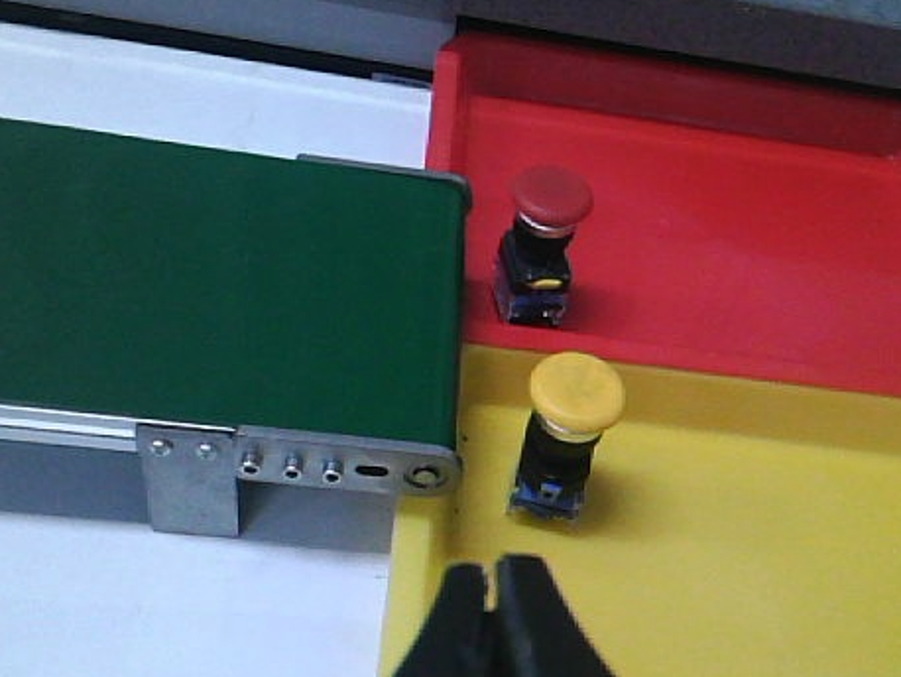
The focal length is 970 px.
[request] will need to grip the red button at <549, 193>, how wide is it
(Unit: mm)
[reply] Approximately 36 mm
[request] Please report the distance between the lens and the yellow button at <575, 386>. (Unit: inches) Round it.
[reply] Approximately 14 in
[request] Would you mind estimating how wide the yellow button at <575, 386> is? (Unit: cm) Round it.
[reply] Approximately 4 cm
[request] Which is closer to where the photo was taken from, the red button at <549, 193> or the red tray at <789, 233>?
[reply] The red button
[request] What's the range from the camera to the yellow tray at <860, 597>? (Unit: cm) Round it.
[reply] Approximately 41 cm
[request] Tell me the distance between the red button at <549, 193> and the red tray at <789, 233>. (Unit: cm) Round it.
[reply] Approximately 20 cm
